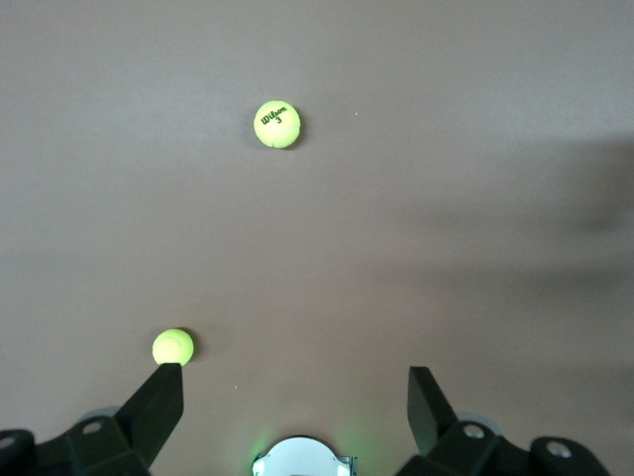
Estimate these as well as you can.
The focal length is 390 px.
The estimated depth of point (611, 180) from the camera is 24.2 inches.
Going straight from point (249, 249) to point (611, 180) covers 23.8 inches.
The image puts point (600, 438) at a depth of 28.3 inches.
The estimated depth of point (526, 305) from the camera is 26.2 inches.
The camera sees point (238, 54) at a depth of 23.3 inches.
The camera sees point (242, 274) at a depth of 26.3 inches.
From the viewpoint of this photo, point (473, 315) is 26.5 inches away.
